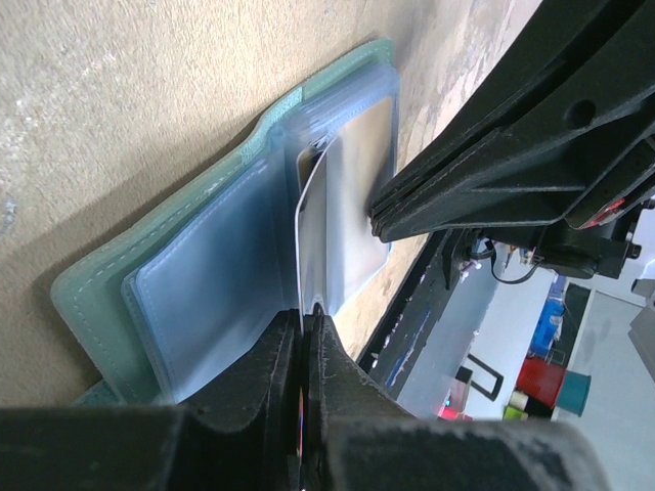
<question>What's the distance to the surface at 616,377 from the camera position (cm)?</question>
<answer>~253.6 cm.</answer>
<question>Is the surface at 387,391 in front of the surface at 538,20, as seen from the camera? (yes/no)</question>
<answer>No.</answer>
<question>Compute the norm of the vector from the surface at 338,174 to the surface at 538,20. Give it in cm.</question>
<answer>~8.0 cm.</answer>
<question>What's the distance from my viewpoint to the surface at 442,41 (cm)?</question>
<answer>~25.3 cm.</answer>
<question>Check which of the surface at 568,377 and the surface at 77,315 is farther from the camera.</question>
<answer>The surface at 568,377.</answer>
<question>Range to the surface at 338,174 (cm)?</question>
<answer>~15.3 cm.</answer>
